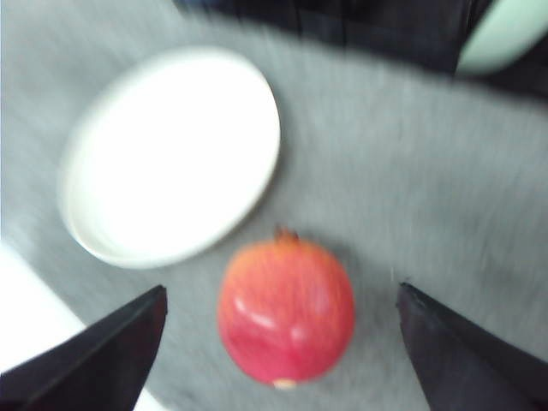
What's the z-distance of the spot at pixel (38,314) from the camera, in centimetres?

approximately 33.0 centimetres

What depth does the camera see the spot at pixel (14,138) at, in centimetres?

approximately 44.2 centimetres

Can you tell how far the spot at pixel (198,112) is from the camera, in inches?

approximately 14.4 inches

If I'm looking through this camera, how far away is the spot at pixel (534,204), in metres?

approximately 0.240 metres

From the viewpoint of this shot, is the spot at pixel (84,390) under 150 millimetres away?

yes

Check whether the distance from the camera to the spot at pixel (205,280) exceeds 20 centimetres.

yes

